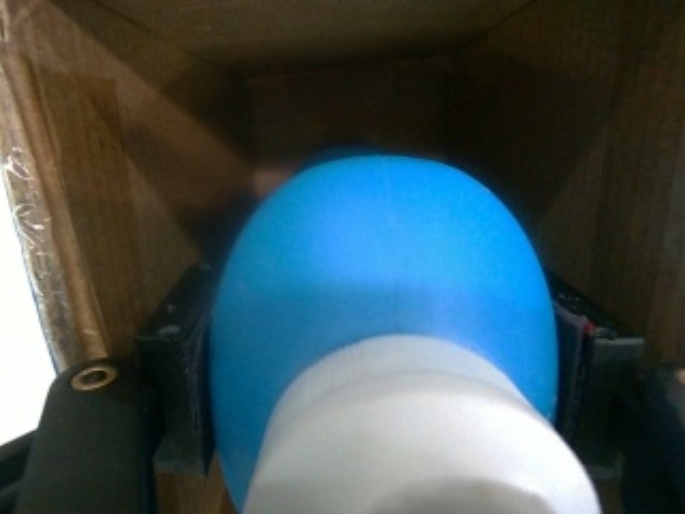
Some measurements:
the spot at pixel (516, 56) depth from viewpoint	5.3 in
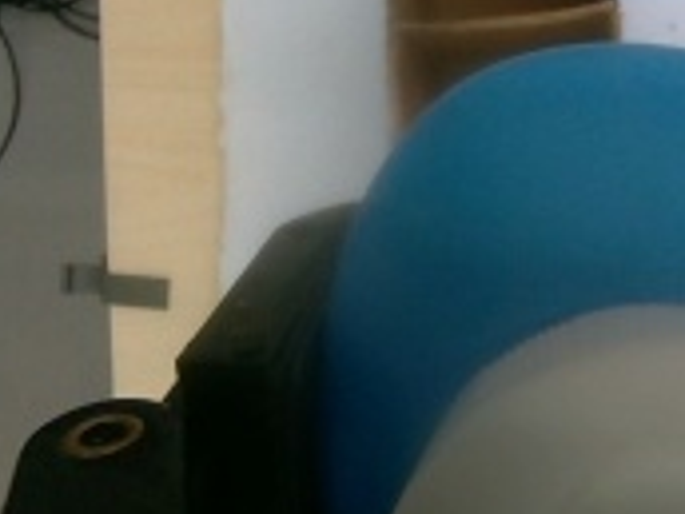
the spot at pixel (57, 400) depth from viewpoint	55.7 in
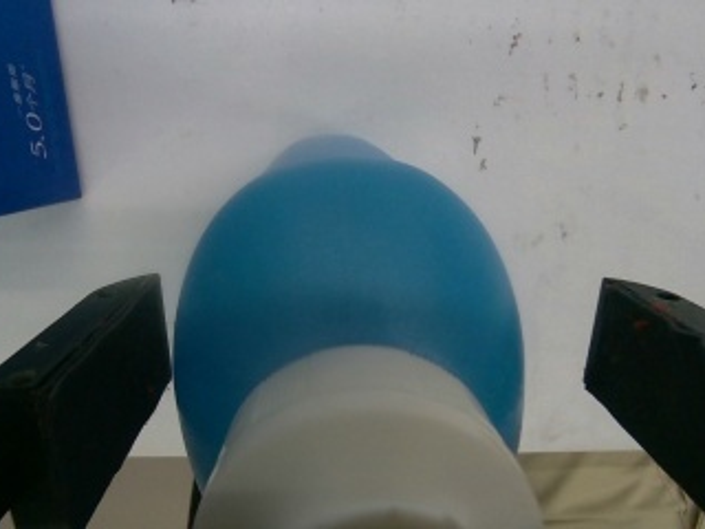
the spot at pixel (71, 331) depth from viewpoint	2.8 in
